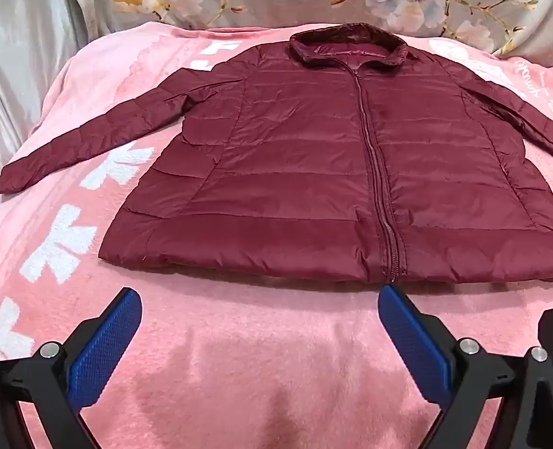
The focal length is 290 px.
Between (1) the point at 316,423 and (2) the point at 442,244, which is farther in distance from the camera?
(2) the point at 442,244

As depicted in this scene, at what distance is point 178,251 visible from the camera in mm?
222

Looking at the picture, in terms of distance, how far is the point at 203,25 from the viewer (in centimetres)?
63.5

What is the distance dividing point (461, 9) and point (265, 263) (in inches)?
31.51

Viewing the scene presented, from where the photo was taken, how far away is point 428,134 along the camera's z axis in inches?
11.47

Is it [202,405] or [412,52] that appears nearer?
[202,405]

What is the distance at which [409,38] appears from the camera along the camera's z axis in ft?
1.916

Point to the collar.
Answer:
(348, 47)

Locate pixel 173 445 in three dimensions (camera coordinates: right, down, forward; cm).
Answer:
(-6.7, 15.7, 15.0)

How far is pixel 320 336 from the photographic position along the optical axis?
200 millimetres

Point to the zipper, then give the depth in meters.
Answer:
[376, 160], 0.279 meters

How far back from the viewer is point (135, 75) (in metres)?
0.509

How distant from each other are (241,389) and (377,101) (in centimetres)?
37.3

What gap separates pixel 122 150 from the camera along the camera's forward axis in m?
0.374

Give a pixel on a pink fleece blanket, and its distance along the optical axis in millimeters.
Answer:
[258,391], 178 millimeters

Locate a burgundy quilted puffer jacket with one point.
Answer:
(352, 160)

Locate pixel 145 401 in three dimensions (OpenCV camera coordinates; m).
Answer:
(-0.094, 0.134, 0.172)

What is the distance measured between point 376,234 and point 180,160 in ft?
0.765

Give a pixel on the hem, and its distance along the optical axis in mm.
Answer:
(305, 268), 206 mm

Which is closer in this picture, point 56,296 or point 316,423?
point 316,423

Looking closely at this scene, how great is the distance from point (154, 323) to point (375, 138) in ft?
0.954

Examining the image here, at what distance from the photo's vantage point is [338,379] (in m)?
0.178
